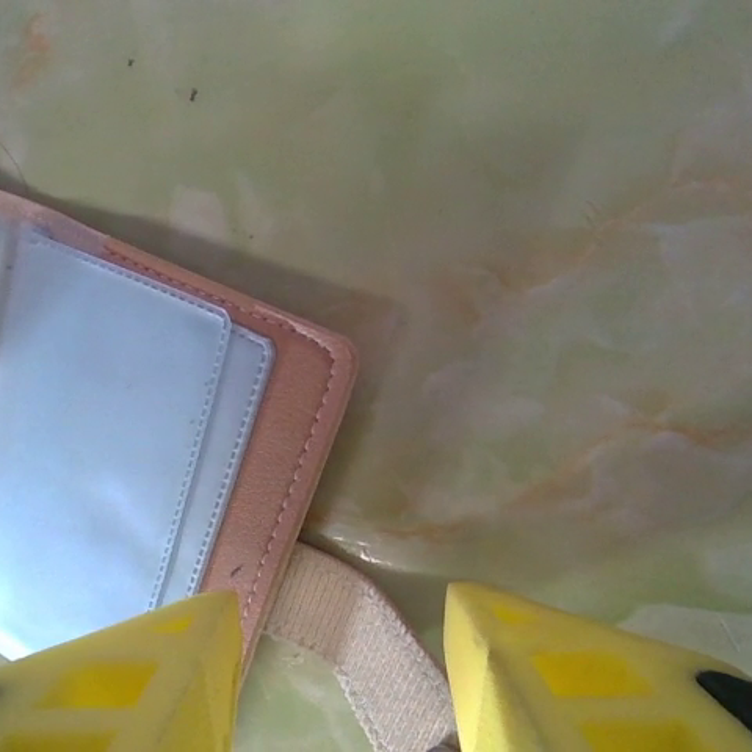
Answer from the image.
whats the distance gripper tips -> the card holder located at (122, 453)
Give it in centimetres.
5.7
